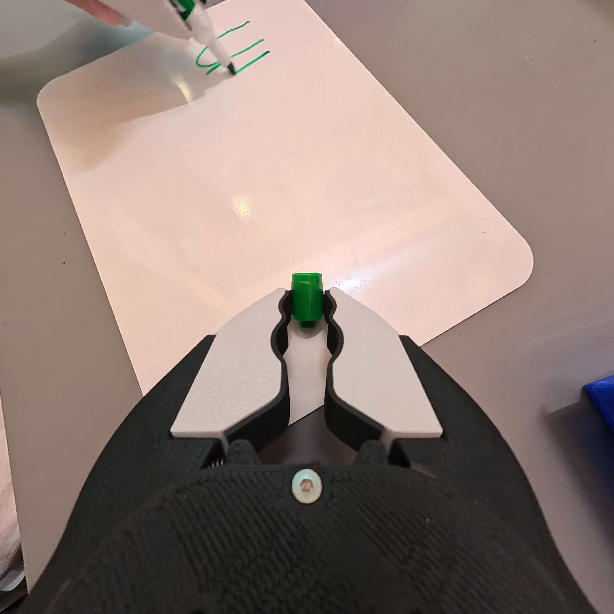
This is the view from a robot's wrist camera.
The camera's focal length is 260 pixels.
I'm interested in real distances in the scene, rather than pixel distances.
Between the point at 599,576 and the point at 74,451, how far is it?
Approximately 25.4cm.
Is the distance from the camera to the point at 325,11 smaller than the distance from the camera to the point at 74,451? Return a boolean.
False
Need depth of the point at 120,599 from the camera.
Approximately 3.8cm.
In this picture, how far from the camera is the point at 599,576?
Approximately 11.0cm.
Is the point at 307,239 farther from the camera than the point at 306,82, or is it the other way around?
The point at 306,82.
